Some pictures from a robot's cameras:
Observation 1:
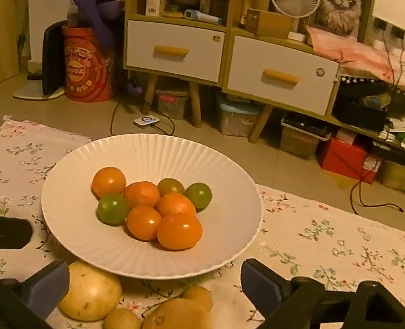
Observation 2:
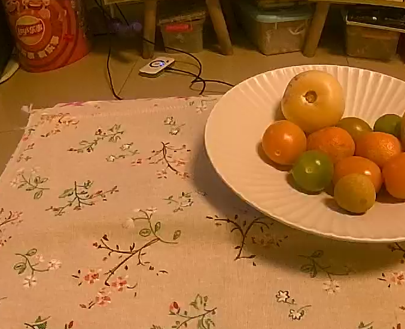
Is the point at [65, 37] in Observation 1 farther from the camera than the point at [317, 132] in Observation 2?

yep

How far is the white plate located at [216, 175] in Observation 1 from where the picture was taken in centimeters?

35.2 cm

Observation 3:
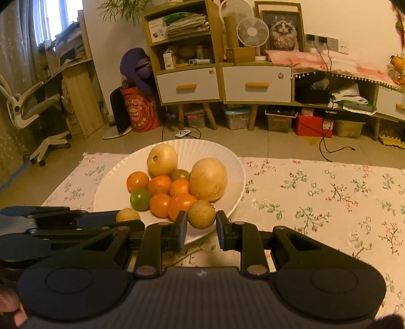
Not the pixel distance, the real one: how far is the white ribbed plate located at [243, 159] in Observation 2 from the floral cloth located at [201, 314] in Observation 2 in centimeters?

11.7 cm

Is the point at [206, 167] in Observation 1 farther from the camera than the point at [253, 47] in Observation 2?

nope

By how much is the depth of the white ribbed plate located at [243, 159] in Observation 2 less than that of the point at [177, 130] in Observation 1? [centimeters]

87.1 cm

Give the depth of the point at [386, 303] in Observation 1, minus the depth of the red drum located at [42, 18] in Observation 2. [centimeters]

-112.9 cm

